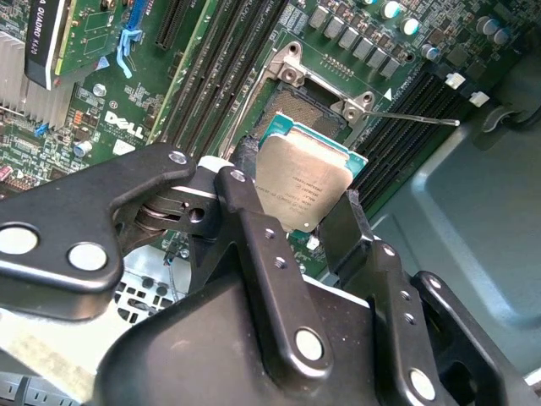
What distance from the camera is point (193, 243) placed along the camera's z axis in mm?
108

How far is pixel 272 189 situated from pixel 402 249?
119 mm

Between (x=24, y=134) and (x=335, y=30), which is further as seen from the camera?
(x=24, y=134)

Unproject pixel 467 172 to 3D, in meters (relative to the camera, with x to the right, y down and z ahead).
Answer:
(0.121, -0.018, 0.204)

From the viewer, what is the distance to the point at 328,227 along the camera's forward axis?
0.15m

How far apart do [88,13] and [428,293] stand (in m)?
0.17

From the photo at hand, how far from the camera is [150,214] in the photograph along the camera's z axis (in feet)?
0.32

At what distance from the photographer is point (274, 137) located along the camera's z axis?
13.4cm

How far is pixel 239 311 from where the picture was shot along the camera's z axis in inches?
2.64

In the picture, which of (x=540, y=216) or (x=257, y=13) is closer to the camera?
(x=540, y=216)

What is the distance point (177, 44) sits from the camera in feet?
0.64

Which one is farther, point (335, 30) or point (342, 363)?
point (335, 30)

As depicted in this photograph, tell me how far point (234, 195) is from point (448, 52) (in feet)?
0.57

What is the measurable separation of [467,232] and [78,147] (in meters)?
0.25

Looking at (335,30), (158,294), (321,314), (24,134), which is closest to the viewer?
(321,314)

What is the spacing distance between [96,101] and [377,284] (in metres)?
0.20

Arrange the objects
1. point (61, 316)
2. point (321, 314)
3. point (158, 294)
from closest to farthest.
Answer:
point (61, 316) → point (321, 314) → point (158, 294)

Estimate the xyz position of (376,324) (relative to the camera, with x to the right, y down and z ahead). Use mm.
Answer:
(27, 32, 85)

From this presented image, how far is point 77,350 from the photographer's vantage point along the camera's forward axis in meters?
0.06

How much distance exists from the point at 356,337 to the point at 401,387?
0.02 metres

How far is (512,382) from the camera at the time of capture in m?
0.08

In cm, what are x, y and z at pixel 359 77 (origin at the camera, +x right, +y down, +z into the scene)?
(5.5, -7.6, 20.5)

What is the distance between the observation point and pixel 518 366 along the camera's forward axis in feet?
0.41
